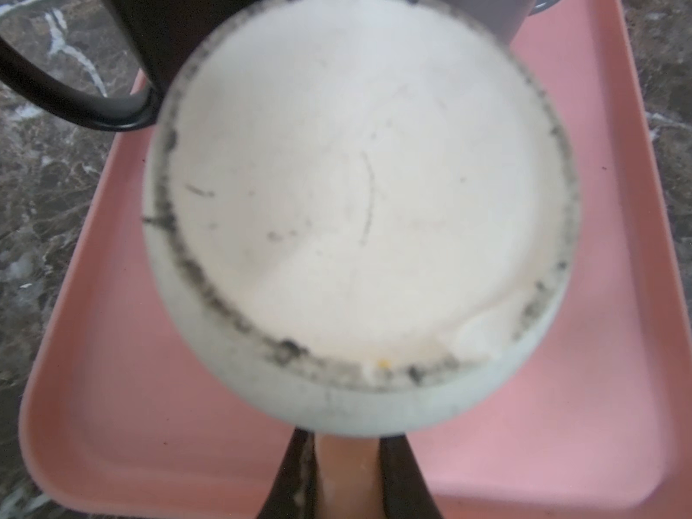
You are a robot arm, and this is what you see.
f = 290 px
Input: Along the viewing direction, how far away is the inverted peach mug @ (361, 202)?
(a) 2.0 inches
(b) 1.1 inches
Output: (a) 2.0 inches
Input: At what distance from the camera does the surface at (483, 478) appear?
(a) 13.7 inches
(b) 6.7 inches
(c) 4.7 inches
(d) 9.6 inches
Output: (c) 4.7 inches
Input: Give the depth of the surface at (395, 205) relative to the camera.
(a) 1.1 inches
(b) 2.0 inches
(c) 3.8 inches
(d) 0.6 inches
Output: (b) 2.0 inches
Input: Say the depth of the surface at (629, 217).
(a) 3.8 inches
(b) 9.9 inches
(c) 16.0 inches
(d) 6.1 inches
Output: (d) 6.1 inches
